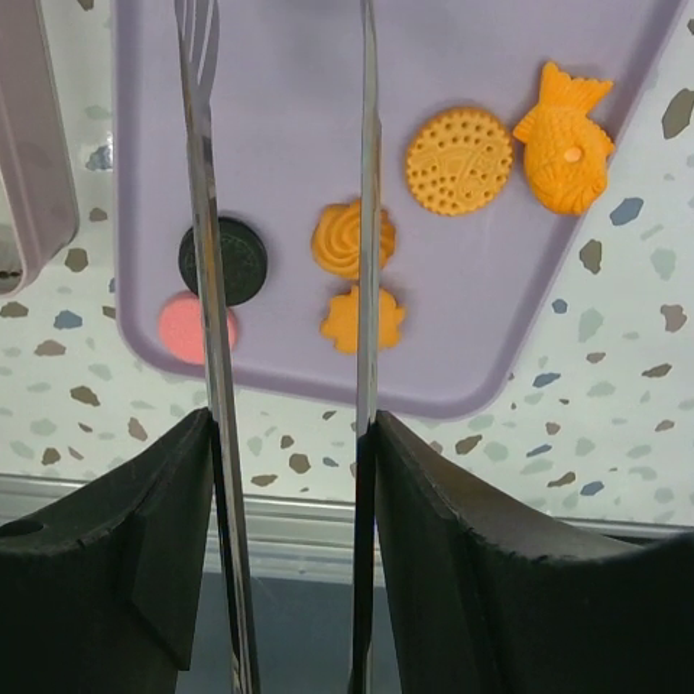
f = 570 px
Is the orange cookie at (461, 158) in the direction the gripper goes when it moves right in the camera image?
yes
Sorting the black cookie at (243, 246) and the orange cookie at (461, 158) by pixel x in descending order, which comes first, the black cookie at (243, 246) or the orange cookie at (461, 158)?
the orange cookie
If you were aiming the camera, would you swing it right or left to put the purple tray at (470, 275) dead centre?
right
